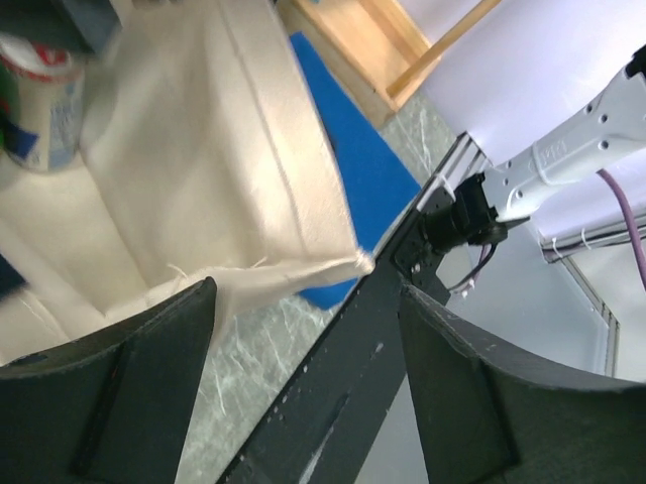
Input: does the point at (237, 453) sit further than 0.14 metres away from the lens
(A) No
(B) Yes
Output: B
Input: Depth estimate for the point at (634, 265), please.
(A) 0.43 metres
(B) 0.83 metres
Output: B
Input: 0.2 metres: is the point at (254, 351) farther than that from the camera?
(A) Yes
(B) No
Output: A
Input: How far into the scene is the point at (509, 440), counting from the camera?
(A) 0.06 metres
(B) 0.04 metres
Output: A
Input: Okay, the point at (215, 186) versus the point at (377, 431): which one's closer to the camera?
(A) the point at (215, 186)
(B) the point at (377, 431)
Output: A
Input: what depth is the point at (360, 409) at
(A) 0.44 metres
(B) 0.22 metres
Output: A
Input: How far is the point at (634, 265) located from the point at (215, 186)?
(A) 1.55 metres
(B) 0.94 metres
Output: B
